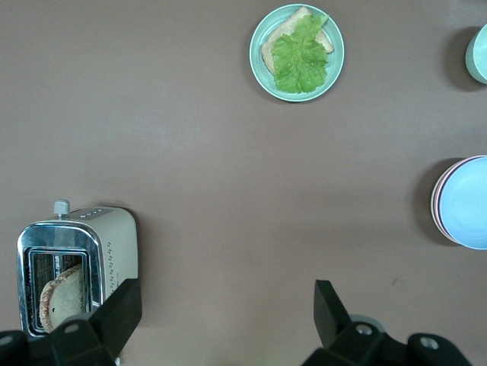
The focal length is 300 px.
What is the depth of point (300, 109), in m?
0.652
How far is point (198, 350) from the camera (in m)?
0.708
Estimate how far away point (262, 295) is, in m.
0.691
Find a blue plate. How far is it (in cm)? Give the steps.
Location: (464, 192)
Opposite edges: (463, 165), (463, 245)
Apparent size = 245 - 165 = 80 px
Real size ≈ 17.3 cm
Distance from the camera = focal length * real size / apparent size = 300 * 17.3 / 80 = 64.9 cm
